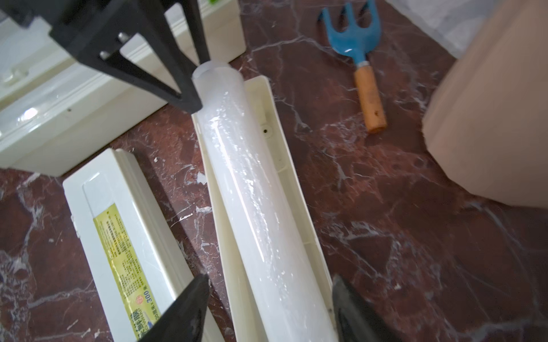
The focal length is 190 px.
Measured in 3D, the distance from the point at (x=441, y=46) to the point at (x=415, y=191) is 20cm.
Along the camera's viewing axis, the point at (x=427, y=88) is 25cm out.
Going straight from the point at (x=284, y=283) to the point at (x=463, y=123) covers 20cm.
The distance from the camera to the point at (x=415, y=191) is 22cm.
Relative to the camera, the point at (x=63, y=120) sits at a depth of 23cm.
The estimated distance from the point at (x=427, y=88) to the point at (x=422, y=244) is 19cm.
